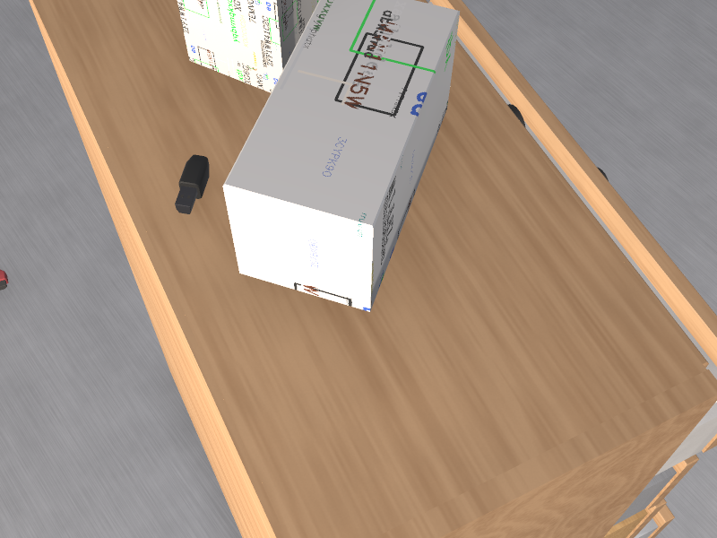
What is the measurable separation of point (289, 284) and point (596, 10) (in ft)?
3.76

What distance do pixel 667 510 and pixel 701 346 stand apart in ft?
1.15

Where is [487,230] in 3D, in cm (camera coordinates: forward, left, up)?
(46.7, -6.5, 1.9)

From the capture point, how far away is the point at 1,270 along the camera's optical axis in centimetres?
115.9

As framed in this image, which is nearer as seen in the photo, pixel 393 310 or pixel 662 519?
pixel 393 310

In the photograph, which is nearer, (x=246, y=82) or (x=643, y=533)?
(x=246, y=82)

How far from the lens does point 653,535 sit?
3.052 ft

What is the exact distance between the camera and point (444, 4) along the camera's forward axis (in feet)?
2.49

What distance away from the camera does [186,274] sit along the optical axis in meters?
0.45

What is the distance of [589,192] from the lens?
660mm

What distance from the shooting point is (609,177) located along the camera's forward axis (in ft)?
4.13

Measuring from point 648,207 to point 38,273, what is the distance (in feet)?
2.65

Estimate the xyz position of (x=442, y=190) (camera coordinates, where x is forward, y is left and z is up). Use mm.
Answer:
(480, -44, 41)

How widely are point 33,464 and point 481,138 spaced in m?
0.75

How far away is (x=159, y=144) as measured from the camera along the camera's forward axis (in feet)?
1.62

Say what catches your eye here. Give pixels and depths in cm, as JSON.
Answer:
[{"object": "plug", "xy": [192, 183], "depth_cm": 46.5}]

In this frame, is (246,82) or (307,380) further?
(246,82)

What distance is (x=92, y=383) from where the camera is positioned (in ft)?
3.58
